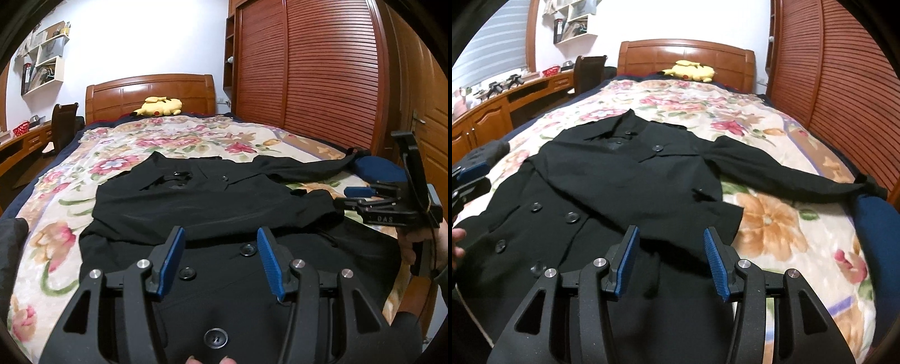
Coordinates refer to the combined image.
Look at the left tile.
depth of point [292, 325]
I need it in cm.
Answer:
4.1 cm
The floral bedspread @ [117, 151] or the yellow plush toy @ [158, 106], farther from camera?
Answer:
the yellow plush toy
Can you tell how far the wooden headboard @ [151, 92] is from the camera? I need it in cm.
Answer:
151.3 cm
